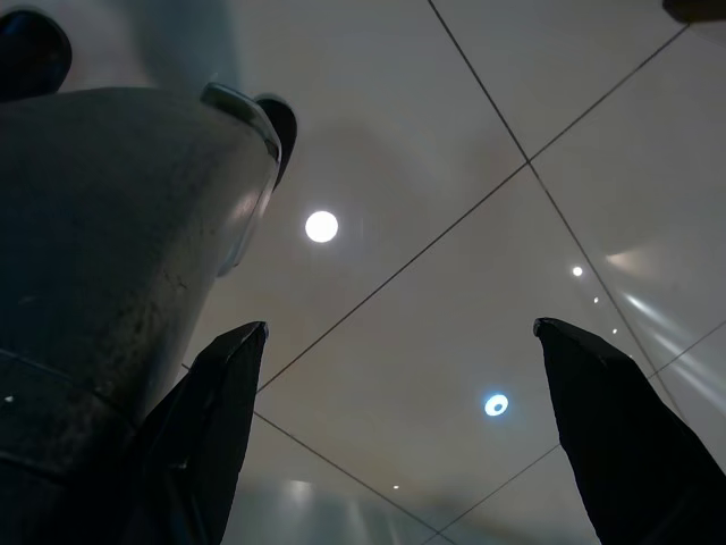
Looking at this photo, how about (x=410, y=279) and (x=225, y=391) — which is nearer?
(x=225, y=391)

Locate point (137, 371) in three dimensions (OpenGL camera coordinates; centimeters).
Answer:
(-3.7, -1.7, -7.5)

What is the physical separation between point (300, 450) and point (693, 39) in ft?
2.686

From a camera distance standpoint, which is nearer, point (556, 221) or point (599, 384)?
point (599, 384)

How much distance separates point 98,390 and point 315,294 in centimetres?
58.8

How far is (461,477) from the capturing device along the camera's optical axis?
84.2 cm

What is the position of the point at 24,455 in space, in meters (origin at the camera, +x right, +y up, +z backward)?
(-0.050, -0.028, -0.068)

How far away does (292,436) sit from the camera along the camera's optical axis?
2.460ft

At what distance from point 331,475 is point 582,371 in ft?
2.587

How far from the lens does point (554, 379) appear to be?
105 mm

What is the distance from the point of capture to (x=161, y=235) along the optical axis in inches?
4.04

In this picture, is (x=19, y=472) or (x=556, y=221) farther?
(x=556, y=221)

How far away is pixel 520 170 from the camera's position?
62.6 cm

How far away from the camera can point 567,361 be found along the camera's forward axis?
98 millimetres

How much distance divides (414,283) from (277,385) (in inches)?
10.33

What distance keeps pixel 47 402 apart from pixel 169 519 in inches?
1.09

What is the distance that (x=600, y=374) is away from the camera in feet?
0.276

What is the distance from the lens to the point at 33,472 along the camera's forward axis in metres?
0.067

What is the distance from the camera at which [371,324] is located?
689 millimetres

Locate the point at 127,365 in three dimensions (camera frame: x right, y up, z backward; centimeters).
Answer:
(-3.8, -1.6, -7.5)

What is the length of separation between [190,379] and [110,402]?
1.6 cm
